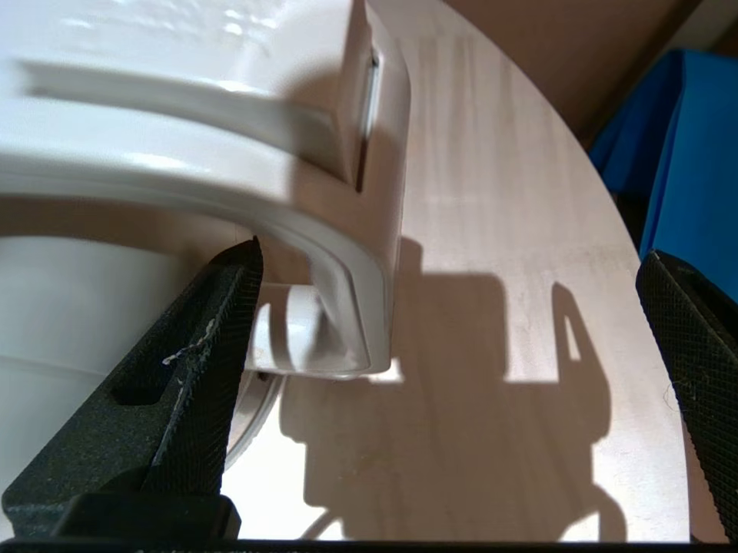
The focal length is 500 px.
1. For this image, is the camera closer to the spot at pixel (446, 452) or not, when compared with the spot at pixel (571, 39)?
yep
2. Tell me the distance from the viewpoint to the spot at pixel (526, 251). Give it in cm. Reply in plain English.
Its depth is about 22.5 cm.
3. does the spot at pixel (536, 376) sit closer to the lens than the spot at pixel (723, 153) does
yep
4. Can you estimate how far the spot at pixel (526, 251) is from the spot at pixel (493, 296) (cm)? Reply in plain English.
Around 2.7 cm.
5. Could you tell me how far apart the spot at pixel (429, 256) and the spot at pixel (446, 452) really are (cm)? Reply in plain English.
I get 8.5 cm.
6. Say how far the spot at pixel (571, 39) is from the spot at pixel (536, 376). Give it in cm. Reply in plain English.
About 41.8 cm, straight-line.
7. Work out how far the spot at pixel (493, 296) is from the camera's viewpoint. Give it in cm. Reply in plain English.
The camera is 22.0 cm from the spot at pixel (493, 296).
